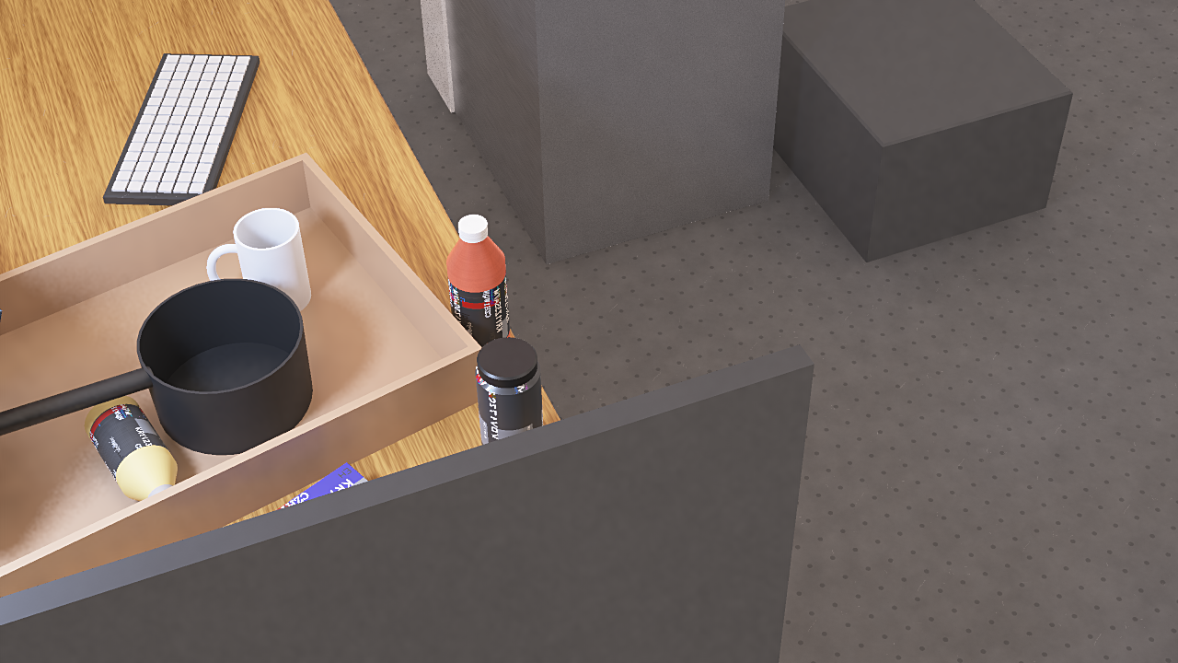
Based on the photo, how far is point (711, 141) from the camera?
2.937m

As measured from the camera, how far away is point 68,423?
1.720m

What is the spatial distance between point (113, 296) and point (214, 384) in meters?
0.202

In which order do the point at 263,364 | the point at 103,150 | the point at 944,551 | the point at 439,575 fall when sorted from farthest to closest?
the point at 944,551 > the point at 103,150 > the point at 263,364 > the point at 439,575

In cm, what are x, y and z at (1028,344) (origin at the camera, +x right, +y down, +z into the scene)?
(76.1, 2.3, 281.7)

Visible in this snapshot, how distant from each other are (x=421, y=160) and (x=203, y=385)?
4.949ft

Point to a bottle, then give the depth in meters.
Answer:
(479, 283), 1.704 meters

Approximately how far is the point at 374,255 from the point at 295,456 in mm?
303

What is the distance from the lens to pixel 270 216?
1.813 m

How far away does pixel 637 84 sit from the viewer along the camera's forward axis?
2.779 m

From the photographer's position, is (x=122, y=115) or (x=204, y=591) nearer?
(x=204, y=591)

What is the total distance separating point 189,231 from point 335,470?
1.378 feet

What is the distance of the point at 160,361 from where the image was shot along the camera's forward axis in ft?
5.690

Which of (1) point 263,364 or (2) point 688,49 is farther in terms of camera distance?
(2) point 688,49

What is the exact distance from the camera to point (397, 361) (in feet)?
5.835

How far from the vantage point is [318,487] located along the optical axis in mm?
1605

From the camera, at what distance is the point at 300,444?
63.57 inches

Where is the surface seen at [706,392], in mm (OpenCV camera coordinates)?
(76, 40, 1050)
